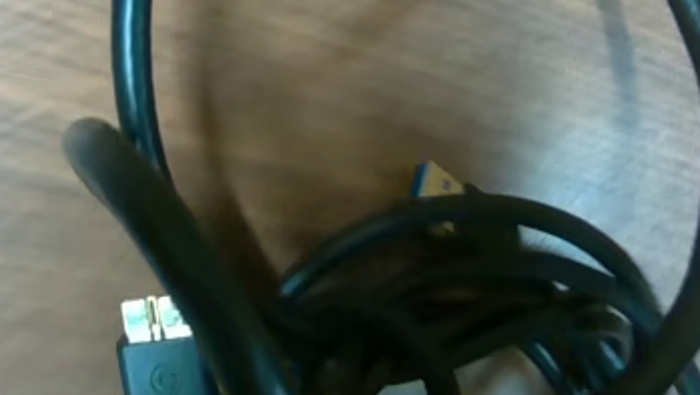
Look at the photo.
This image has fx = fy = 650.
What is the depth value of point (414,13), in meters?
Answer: 0.134
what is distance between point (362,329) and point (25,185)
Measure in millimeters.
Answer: 67
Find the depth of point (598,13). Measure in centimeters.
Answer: 15.2
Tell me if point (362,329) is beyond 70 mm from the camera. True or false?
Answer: True.
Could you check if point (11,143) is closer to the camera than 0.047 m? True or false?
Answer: False.
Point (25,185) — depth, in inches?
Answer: 4.5
